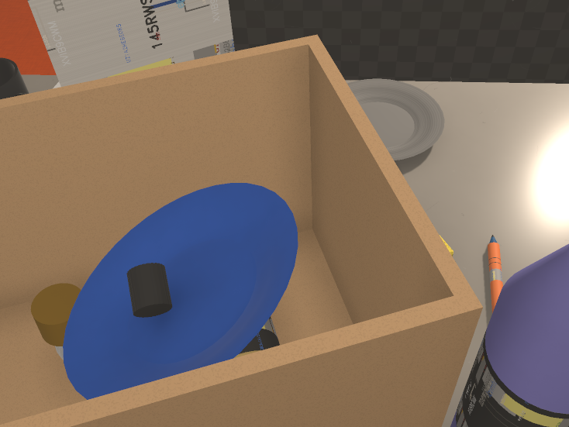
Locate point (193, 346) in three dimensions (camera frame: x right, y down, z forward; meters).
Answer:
(-0.059, 0.087, 0.400)

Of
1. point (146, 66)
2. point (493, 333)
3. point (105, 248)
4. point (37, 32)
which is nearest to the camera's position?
point (493, 333)

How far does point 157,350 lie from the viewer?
0.413 meters

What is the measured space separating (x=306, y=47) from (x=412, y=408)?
0.268 m

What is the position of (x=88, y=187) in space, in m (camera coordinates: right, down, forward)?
(-0.160, -0.022, 0.502)

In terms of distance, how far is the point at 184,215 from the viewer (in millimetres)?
488

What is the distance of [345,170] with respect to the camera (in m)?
0.449

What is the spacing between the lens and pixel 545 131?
0.710 metres

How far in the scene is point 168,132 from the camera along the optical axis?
485 millimetres

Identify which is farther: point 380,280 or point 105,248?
point 105,248

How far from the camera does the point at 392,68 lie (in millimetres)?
1029

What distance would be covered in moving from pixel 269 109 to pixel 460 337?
25.4cm

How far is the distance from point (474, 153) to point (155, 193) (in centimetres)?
36.8

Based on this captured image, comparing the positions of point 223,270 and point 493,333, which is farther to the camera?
point 223,270

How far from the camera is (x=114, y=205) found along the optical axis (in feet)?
1.722

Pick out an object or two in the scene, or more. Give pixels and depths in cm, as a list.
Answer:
- cap [54, 311]: 45.7 cm
- plate [209, 284]: 43.5 cm

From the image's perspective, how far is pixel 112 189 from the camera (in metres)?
0.511

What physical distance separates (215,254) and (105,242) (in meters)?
0.148
